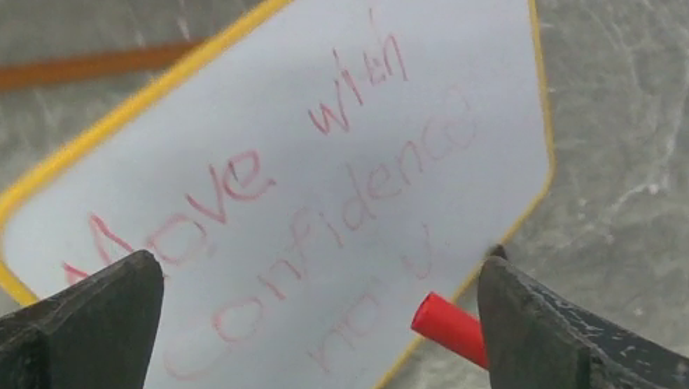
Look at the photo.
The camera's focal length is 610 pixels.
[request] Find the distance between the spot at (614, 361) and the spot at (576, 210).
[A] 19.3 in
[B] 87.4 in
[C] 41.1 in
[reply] [A]
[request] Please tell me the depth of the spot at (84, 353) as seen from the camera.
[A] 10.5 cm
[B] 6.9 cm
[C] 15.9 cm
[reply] [A]
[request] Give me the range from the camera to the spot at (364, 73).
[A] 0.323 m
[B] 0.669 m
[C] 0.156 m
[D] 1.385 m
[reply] [A]
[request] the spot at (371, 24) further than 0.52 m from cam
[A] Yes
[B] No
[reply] [B]
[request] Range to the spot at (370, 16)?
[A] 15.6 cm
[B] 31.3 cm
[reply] [B]
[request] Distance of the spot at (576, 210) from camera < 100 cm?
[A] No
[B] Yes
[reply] [B]
